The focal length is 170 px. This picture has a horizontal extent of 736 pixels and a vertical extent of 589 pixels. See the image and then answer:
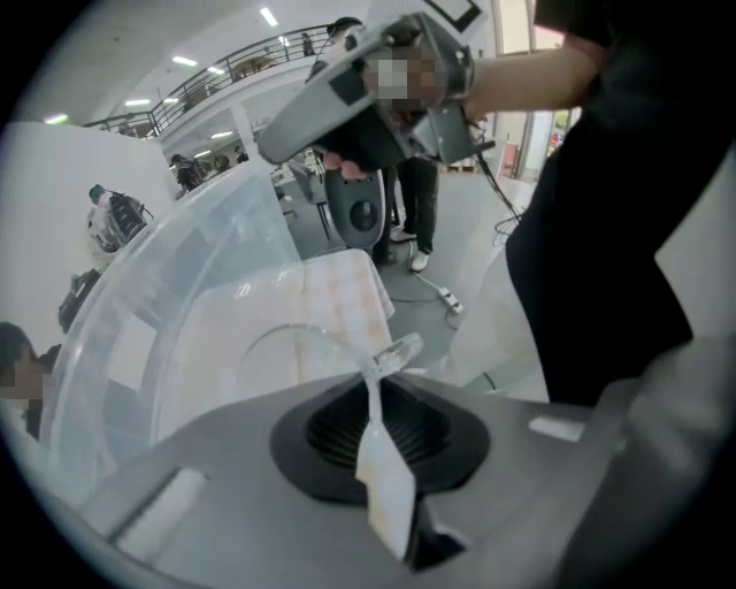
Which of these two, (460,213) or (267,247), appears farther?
(460,213)

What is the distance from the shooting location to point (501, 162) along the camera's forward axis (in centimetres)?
267.0

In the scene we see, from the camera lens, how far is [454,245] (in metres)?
1.485

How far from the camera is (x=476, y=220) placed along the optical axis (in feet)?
5.668

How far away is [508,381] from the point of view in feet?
2.490

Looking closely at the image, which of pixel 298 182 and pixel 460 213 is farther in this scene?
pixel 460 213

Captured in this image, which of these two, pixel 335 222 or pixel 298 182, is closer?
pixel 335 222

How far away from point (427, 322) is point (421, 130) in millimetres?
1079

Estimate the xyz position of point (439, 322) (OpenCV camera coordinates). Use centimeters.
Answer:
(44.6, 22.7, 105.3)

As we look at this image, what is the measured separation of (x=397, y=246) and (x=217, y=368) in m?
1.508

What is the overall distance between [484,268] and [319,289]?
137.7cm

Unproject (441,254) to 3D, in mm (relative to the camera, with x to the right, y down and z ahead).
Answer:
(616, -283, 1434)

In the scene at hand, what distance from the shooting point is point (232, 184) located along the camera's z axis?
0.933ft

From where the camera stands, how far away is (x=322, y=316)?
367 millimetres

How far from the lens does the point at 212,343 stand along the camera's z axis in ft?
1.146

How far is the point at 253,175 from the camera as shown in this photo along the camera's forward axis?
0.937 ft

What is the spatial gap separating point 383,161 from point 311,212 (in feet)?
8.621

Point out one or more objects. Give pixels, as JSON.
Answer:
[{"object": "clear plastic cup", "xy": [282, 337]}]
